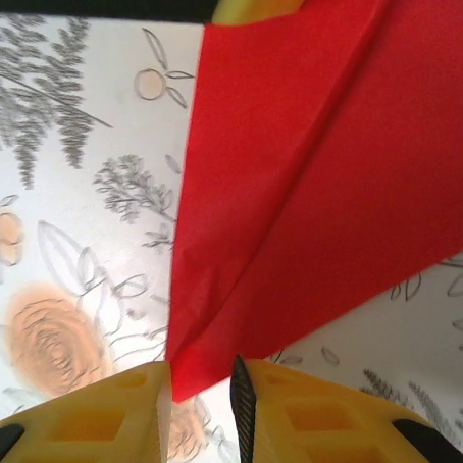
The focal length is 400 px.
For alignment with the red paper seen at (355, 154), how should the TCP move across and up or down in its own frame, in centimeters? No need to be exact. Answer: Right by 3 centimeters, then up by 5 centimeters.
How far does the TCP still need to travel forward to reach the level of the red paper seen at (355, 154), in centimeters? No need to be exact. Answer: About 2 centimeters.
